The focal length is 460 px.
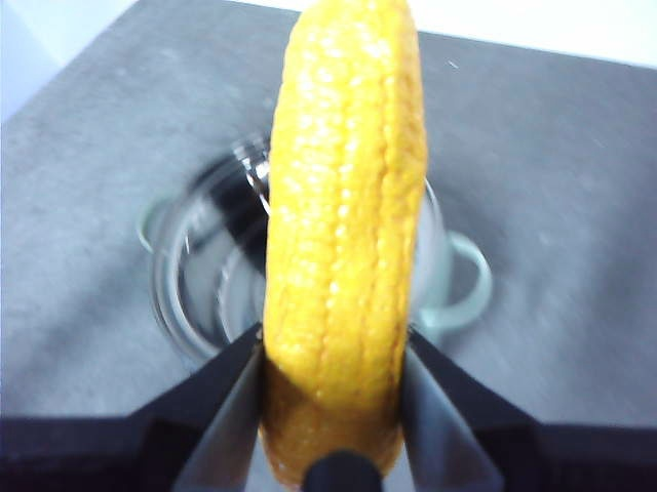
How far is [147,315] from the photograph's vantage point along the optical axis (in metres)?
0.521

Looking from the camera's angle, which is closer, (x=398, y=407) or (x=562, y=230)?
(x=398, y=407)

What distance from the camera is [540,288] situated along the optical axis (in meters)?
0.446

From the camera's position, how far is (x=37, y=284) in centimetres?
57.3

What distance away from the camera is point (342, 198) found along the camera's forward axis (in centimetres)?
9.6

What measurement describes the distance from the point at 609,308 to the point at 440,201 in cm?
19.5

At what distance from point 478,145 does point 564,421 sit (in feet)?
1.030

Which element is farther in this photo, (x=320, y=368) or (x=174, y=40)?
(x=174, y=40)

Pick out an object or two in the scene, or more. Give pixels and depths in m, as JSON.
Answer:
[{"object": "yellow corn", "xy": [344, 224], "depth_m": 0.097}]

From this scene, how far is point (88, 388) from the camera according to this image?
48.7 cm

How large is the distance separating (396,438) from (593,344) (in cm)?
36.7

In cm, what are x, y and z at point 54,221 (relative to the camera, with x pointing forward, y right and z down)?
(62.4, -37.8, -3.0)

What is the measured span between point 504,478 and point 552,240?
17.64 inches

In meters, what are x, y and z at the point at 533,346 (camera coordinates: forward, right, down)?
(0.420, 0.177, 0.093)

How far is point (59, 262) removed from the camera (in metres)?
0.585

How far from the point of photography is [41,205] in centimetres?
64.6

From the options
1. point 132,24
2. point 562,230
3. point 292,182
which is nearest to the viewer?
point 292,182

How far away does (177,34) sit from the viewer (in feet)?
2.657
